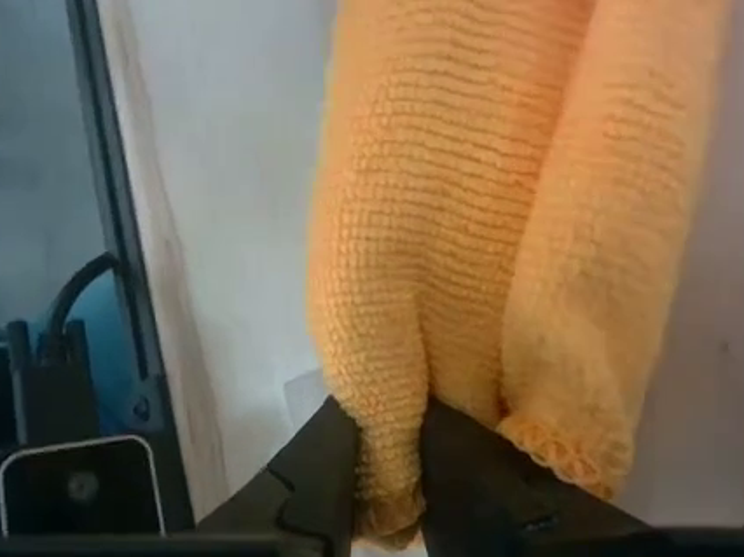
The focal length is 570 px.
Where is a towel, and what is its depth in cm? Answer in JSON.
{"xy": [519, 107], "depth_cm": 8.5}
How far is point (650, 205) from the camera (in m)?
0.078
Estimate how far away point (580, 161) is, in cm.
8.0
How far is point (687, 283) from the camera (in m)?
0.085
